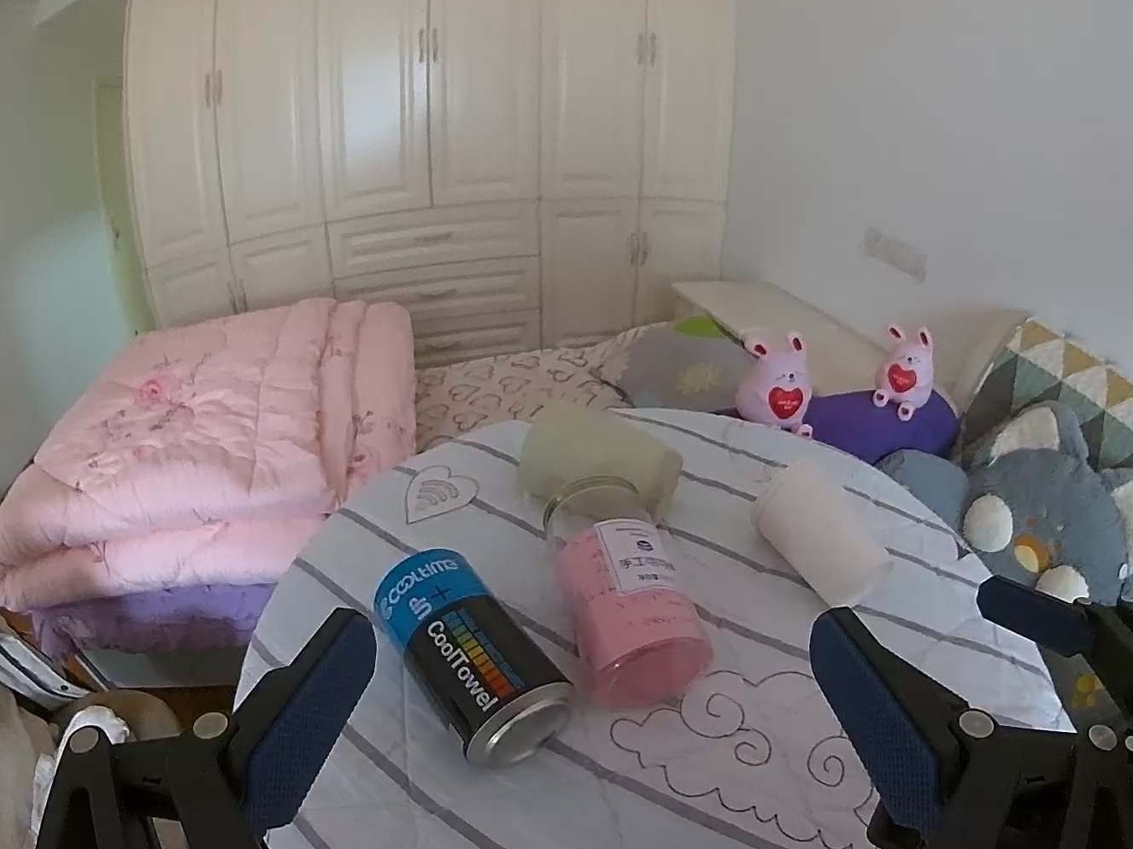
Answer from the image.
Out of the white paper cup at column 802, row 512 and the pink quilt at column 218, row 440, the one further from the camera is the pink quilt.
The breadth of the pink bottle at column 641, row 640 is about 0.058 meters.
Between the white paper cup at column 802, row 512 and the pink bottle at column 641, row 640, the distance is 0.153 meters.
